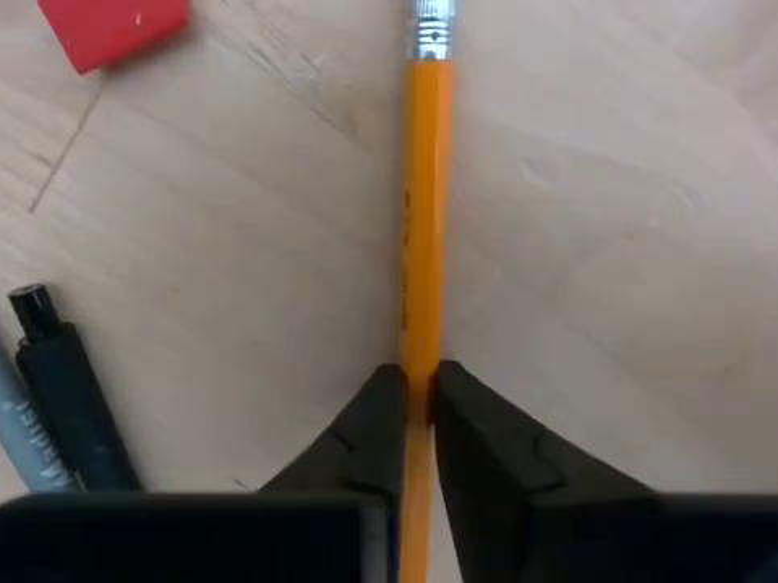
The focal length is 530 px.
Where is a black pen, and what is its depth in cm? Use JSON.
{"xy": [54, 363], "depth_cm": 8.9}
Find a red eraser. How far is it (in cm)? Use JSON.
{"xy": [104, 29], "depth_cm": 7.5}
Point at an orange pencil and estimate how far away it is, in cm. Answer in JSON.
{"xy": [428, 107], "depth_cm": 8.0}
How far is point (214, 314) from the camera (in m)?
0.091
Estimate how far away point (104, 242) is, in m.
0.086
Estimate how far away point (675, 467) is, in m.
0.104
